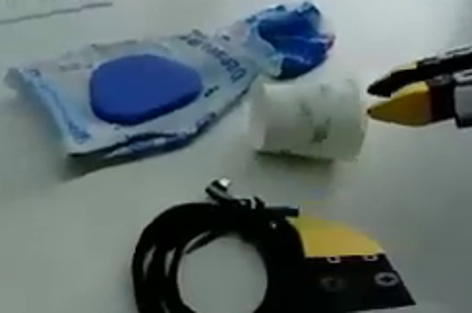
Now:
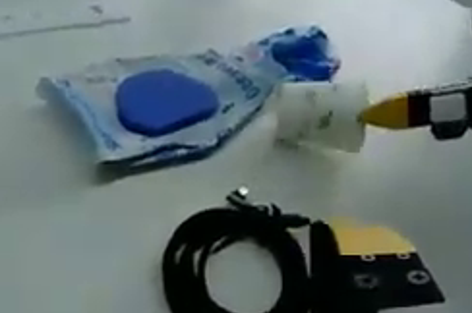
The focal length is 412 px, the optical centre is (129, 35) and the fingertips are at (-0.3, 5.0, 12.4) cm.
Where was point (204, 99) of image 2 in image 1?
[185, 83]
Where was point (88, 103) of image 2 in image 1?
[57, 92]
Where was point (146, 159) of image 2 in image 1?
[118, 150]
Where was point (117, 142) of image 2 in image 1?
[87, 132]
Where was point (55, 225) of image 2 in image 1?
[20, 223]
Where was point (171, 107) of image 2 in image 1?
[149, 93]
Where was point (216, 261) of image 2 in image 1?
[191, 262]
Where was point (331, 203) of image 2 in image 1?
[327, 190]
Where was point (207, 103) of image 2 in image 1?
[190, 87]
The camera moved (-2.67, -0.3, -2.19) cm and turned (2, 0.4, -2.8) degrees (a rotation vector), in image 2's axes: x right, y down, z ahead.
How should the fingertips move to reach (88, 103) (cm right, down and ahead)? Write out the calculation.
Same point in image 1: (57, 92)
Lens distortion: small
Corrected for the turn = (57, 92) rotated by (-2, -0.4, 2.8) degrees = (51, 103)
Shift in x = 51 - 88 = -37 px
Pixels from centre = 51 - 129 = -78 px
Depth = (focal length * move right - pixels from centre * move ahead) / shift = (412 * (-2.67) - (-78) * (-2.19)) / (-37) = (-1100.04 - 170.82) / (-37) = -1270.86 / (-37) = 34.3 cm
Right of the camera = (x - centre x) * depth / focal length = (88 - 129) * 34.3 / 412 = -3.4 cm
Down from the camera = (y - centre y) * depth / focal length = (103 - 35) * 34.3 / 412 = 5.7 cm
Offset = (right, down, depth) - fingertips = (-3.4, 5.7, 34.3) - (-0.3, 5.0, 12.4) = (-3.1, 0.7, 21.9) cm
Between the fingers? no
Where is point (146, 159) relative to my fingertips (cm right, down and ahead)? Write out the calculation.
Same point in image 1: (118, 150)
Lens distortion: small
Corrected for the turn = (118, 150) rotated by (-2, -0.4, 2.8) degrees = (109, 165)
Shift in x = 109 - 146 = -37 px
Pixels from centre = 109 - 129 = -20 px
Depth = (focal length * move right - pixels from centre * move ahead) / shift = (412 * (-2.67) - (-20) * (-2.19)) / (-37) = (-1100.04 - 43.8) / (-37) = -1143.84 / (-37) = 30.9 cm
Right of the camera: about 1.3 cm
Down from the camera: about 9.6 cm
Offset = (right, down, depth) - fingertips = (1.3, 9.6, 30.9) - (-0.3, 5.0, 12.4) = (1.6, 4.6, 18.5) cm
Between the fingers? no
